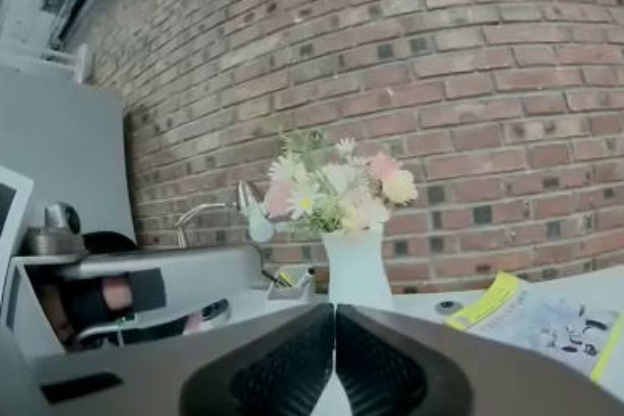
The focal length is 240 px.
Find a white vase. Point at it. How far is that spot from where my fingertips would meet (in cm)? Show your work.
Where the fingertips would meet: pixel (322, 304), depth ≈ 10.7 cm
White vase: pixel (357, 270), depth ≈ 26.7 cm
Ahead = object depth - fingertip depth = 26.7 - 10.7 = 16.0 cm
Right of the fingertips ≈ 2.9 cm
Down from the fingertips ≈ 3.7 cm
Straight-line distance = √(ahead² + right² + down²) = √(16.0² + 2.9² + 3.7²) = 16.7 cm
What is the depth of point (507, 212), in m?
0.47
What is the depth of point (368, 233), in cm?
25.3
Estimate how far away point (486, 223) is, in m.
0.49
